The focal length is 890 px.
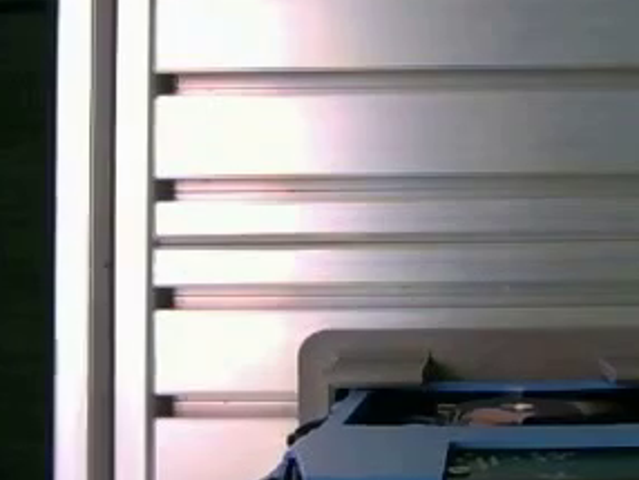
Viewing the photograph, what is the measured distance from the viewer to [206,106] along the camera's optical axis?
0.339 meters

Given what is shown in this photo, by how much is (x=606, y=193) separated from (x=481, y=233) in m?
0.048

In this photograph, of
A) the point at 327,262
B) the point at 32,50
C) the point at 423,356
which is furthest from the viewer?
the point at 32,50

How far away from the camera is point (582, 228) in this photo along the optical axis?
31.4 centimetres

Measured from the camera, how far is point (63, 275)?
347 mm

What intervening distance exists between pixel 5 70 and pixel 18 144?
102 millimetres

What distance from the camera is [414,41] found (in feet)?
1.067

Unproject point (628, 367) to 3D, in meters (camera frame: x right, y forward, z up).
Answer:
(0.101, 0.278, -0.042)

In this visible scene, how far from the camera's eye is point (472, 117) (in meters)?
0.321

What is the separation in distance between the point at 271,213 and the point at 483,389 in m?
0.104

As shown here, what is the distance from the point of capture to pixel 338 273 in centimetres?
33.0

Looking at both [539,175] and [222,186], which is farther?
[222,186]

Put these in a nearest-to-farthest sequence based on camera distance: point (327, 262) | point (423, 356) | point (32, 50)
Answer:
point (423, 356) → point (327, 262) → point (32, 50)

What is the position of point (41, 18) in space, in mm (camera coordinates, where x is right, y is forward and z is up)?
(-367, 1248, 298)

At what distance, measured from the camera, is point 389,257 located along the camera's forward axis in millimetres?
327

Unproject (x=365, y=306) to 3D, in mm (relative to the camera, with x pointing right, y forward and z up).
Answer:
(17, 328, -24)

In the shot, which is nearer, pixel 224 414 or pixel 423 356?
pixel 423 356

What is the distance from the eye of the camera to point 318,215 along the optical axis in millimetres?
332

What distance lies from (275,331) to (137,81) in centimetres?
10.7

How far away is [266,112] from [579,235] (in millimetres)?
124

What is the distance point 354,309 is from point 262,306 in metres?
0.034

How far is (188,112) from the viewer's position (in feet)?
1.118

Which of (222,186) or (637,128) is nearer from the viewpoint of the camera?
(637,128)
